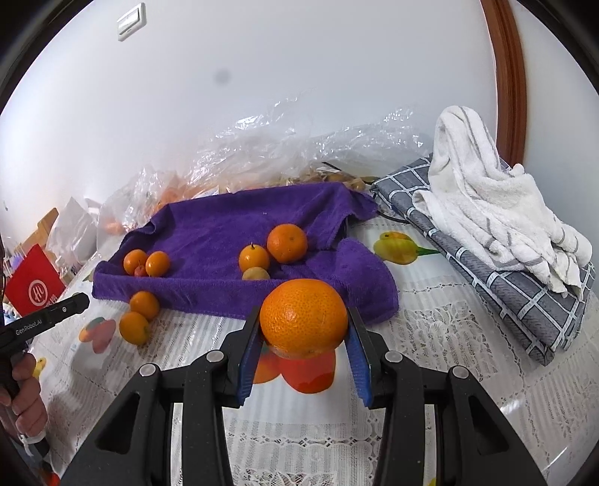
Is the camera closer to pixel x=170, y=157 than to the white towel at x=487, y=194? No
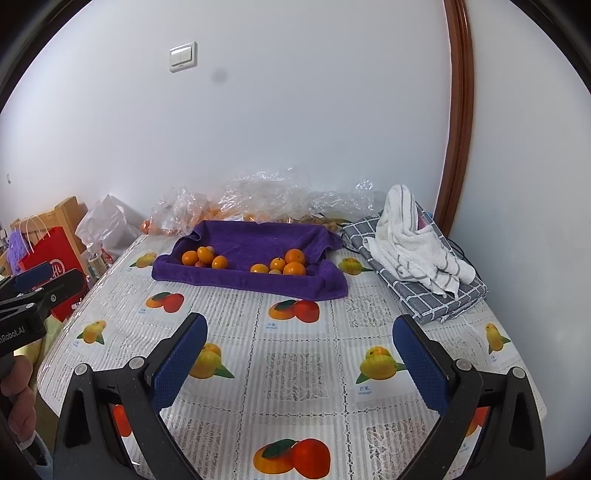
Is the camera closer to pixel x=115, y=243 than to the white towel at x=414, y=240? No
